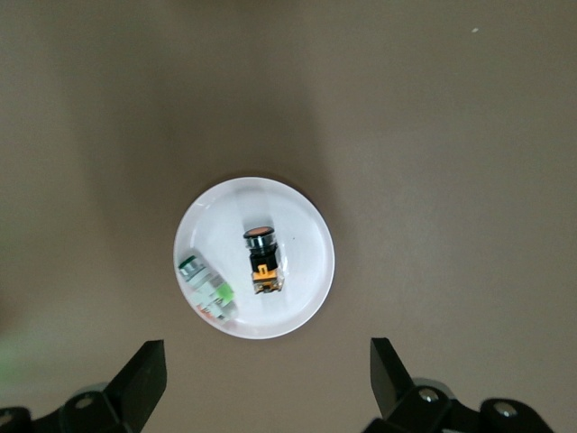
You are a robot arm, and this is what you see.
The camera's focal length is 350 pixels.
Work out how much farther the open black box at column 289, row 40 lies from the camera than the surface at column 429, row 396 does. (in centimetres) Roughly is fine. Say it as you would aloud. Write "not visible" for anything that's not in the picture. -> not visible
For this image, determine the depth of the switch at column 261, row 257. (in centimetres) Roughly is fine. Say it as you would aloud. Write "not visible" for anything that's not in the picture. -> Thirty-seven centimetres
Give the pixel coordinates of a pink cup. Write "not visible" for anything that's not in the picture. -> not visible
